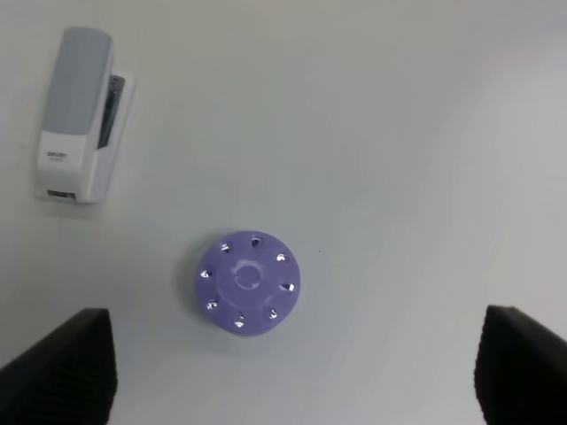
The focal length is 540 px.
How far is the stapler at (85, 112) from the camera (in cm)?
43.2
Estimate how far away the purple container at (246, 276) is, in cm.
38.4
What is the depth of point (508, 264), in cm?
46.1
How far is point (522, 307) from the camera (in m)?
0.45
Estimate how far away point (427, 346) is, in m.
0.43
